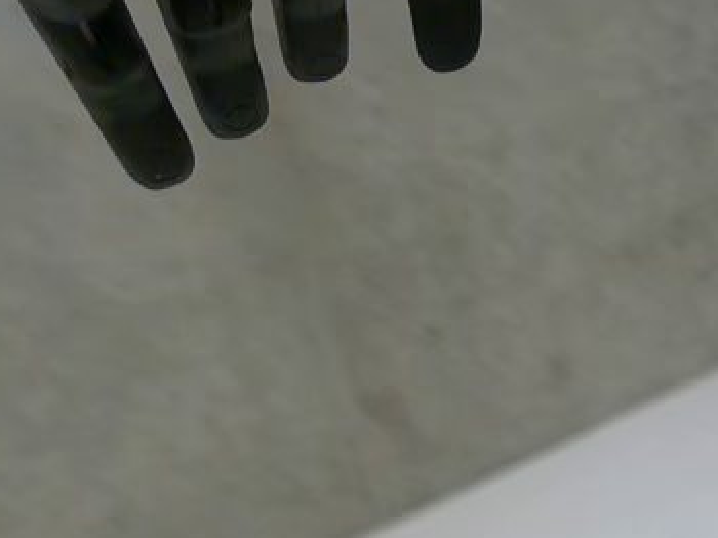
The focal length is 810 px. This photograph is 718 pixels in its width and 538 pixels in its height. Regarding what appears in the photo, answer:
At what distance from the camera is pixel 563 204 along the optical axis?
0.785 m

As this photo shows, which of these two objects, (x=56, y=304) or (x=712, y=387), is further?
(x=712, y=387)

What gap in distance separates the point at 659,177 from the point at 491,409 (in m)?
0.302

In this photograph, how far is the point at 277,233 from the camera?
0.705m

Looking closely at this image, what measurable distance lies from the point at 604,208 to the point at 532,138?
0.104 meters

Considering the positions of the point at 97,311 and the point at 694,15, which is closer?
the point at 97,311

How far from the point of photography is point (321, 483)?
0.710 metres

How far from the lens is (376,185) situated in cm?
73.0

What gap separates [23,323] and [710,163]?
67.5 centimetres

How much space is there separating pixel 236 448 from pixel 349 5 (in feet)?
1.284

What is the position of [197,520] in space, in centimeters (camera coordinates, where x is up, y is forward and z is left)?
(-21.1, 68.0, 13.4)

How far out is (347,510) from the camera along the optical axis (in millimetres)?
716

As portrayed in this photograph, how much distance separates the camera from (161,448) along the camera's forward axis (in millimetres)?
673

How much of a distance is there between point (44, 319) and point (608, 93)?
55.4cm

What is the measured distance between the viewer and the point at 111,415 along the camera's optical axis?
663 millimetres

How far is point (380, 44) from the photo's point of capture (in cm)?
73.3

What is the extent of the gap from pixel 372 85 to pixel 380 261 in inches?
6.04

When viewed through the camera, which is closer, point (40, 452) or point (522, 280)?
point (40, 452)

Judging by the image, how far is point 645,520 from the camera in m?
0.582

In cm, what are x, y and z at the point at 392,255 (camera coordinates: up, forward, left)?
(1.1, 73.3, -3.2)

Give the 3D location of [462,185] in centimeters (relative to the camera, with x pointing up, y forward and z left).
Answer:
(7.6, 75.4, -9.7)
